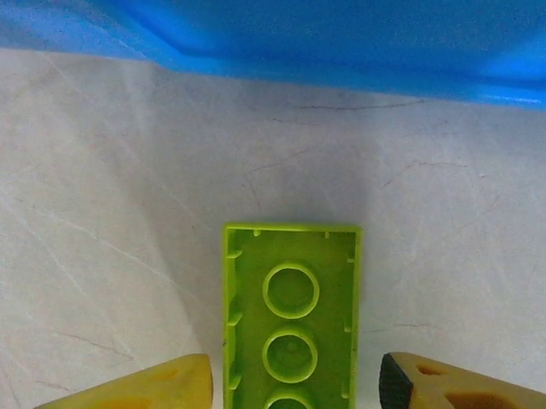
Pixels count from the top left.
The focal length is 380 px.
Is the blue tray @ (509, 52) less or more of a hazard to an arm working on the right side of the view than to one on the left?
More.

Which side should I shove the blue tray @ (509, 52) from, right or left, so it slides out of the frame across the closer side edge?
Left.

